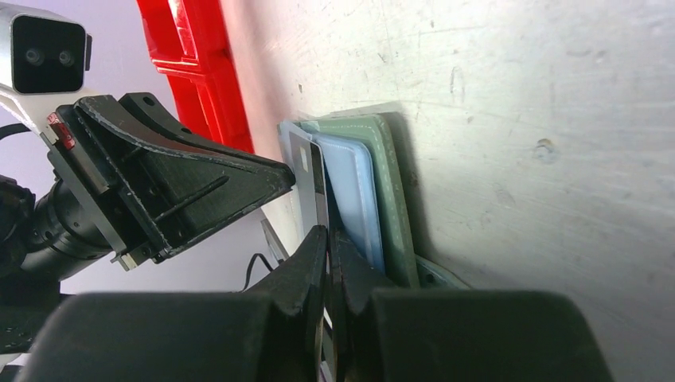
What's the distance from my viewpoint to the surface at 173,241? Approximately 19.9 centimeters
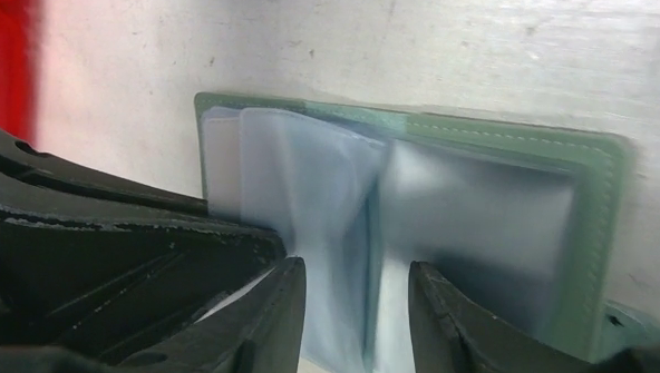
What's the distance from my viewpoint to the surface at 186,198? Approximately 16.8 centimeters
